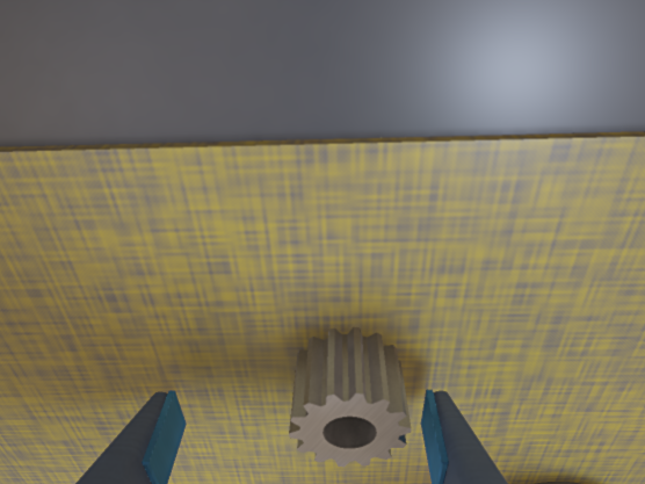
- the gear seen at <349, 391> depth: 3.7 inches
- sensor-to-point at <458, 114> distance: 3.3 inches
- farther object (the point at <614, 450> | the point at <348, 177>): The point at <614, 450>
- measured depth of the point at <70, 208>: 3.7 inches
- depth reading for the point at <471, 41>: 3.0 inches
